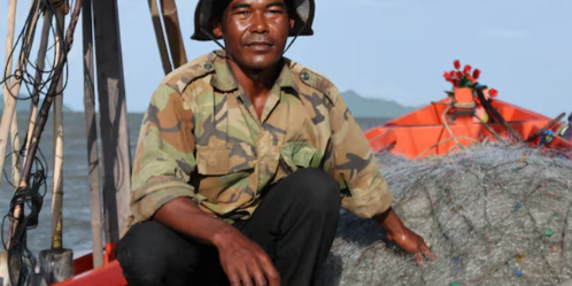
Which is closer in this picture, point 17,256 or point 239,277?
point 239,277

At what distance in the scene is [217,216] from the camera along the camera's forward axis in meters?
3.05

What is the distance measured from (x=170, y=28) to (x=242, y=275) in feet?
7.26

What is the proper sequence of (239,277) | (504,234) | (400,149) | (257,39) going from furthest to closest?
(400,149), (504,234), (257,39), (239,277)

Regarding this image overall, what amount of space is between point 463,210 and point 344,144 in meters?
0.84

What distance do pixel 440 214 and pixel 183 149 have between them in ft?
4.62

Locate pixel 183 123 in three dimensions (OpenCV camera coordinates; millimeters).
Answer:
(-350, -68, 2893)

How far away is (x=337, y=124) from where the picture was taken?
3.18 m

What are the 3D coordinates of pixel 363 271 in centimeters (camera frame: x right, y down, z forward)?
(33, 54, 350)

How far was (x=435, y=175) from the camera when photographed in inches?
162

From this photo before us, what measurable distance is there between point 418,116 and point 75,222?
4.90 metres

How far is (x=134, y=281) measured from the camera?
2832mm

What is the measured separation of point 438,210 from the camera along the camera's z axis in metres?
3.80

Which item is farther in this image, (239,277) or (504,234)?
(504,234)

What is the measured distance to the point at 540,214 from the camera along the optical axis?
3.54 m

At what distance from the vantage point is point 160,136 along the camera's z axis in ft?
9.30

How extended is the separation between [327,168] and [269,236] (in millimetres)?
394

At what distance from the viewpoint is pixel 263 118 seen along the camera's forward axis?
3.03 meters

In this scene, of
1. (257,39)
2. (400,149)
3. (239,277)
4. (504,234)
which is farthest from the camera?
(400,149)

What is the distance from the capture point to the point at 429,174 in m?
4.16

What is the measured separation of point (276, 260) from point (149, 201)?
53 cm

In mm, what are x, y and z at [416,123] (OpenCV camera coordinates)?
(1367, -203, 8604)
